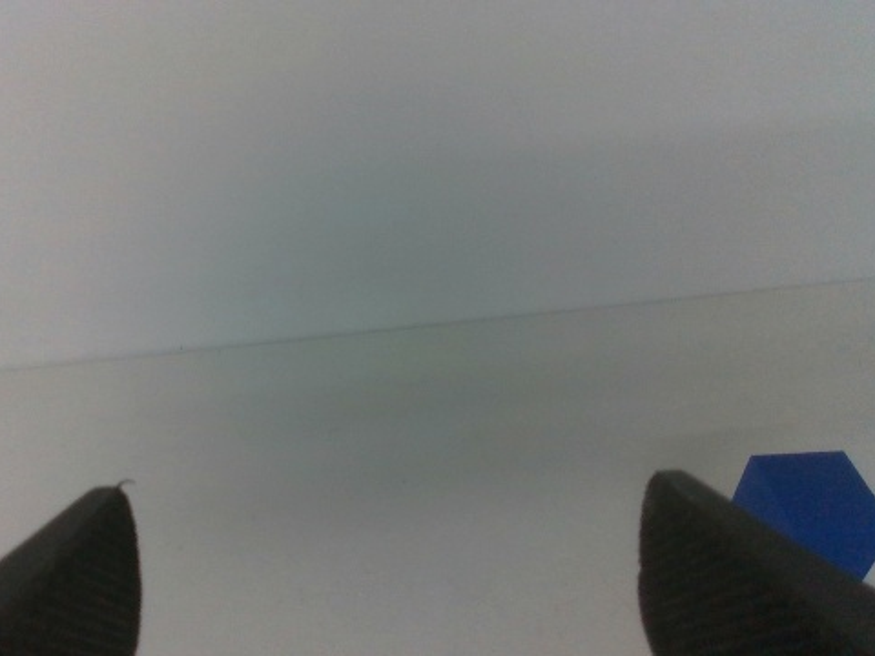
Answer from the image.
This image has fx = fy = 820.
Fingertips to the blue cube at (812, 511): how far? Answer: 374 millimetres
